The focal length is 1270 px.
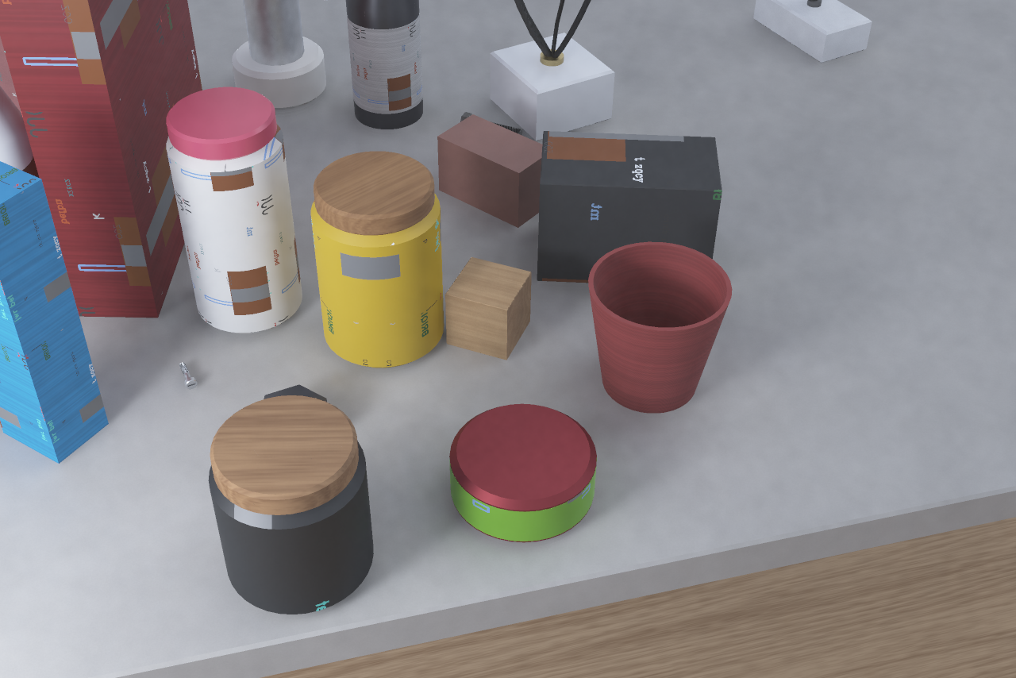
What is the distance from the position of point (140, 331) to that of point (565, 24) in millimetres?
545

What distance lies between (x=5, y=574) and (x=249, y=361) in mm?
208

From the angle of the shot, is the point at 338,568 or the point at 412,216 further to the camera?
the point at 412,216

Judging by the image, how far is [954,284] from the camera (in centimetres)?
90.8

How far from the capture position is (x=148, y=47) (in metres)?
0.837

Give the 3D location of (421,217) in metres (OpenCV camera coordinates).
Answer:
(-0.053, -0.073, 0.772)

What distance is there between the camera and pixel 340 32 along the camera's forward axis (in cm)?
118.8

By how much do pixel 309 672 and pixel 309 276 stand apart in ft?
2.802

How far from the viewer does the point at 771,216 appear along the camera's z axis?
970mm

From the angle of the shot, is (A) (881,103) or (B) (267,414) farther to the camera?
(A) (881,103)

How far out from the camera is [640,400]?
79.7 centimetres

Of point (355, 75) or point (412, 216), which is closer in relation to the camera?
point (412, 216)

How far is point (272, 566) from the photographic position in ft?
2.140

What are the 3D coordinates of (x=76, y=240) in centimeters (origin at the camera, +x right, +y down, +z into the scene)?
(-28.1, -6.4, 82.9)

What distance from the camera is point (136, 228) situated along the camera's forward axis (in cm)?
82.2

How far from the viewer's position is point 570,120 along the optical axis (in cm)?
105.1

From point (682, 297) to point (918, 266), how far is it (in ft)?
0.705
